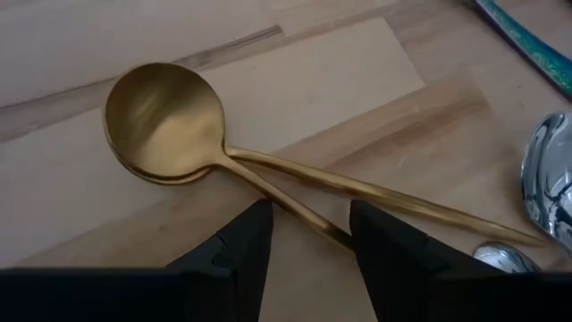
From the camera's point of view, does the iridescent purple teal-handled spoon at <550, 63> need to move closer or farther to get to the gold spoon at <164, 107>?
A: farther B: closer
B: closer
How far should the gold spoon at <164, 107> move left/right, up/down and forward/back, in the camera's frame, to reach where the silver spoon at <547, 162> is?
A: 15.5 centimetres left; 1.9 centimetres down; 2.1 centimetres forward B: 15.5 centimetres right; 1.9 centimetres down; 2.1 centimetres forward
B: 15.5 centimetres right; 1.9 centimetres down; 2.1 centimetres forward
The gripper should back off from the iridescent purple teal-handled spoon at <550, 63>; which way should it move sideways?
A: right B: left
B: left
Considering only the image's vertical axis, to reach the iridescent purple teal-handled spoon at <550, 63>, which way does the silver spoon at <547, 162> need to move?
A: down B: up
B: up
